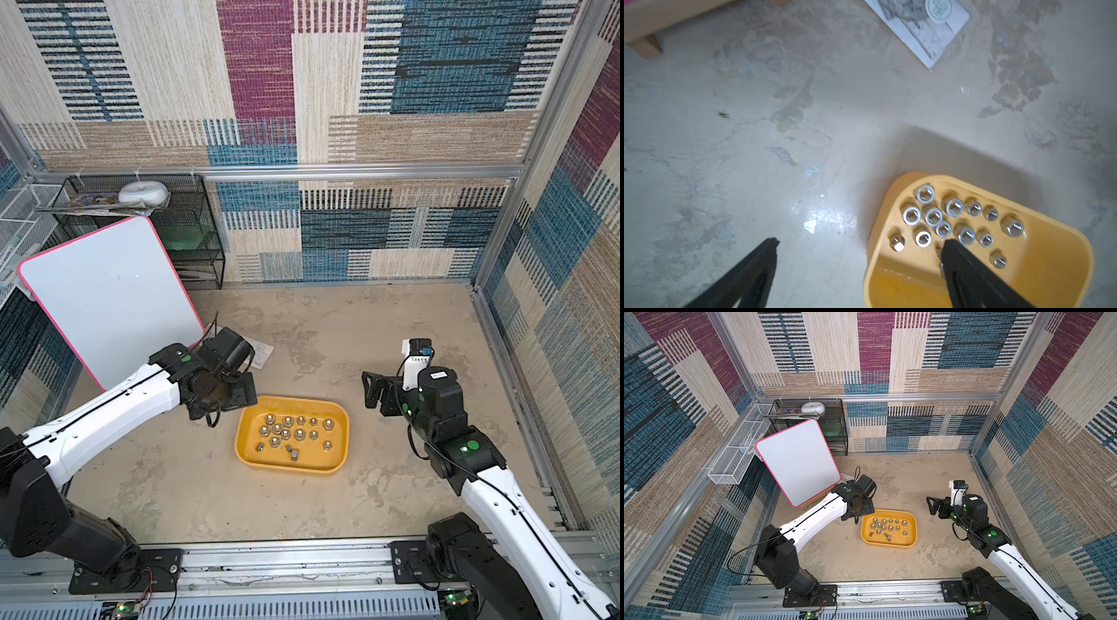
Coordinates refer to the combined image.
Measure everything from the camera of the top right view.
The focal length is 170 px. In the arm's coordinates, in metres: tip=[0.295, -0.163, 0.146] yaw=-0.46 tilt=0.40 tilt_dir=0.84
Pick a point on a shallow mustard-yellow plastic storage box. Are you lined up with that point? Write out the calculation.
Shallow mustard-yellow plastic storage box: pixel (1050, 267)
Spot straight below the gripper: (852, 182)
Gap right in the image ≈ 0.256 m
Gap up in the image ≈ -0.105 m
Image right, in the arm's axes = (cos(yaw), sin(yaw)) = (cos(-0.46), sin(-0.46)) = (0.896, -0.444)
Image up, in the arm's axes = (-sin(yaw), cos(yaw)) = (0.444, 0.896)
Move = gap right * image right + gap up * image up = 0.256 * (0.896, -0.444) + (-0.105) * (0.444, 0.896) = (0.183, -0.208) m
Goal = tip + move = (0.295, -0.163) + (0.183, -0.208) = (0.478, -0.371) m
Length of the move = sqrt(0.183^2 + (-0.208)^2) = 0.277 m
Lined up (within 0.02 m)? 0.277 >= 0.02, so no
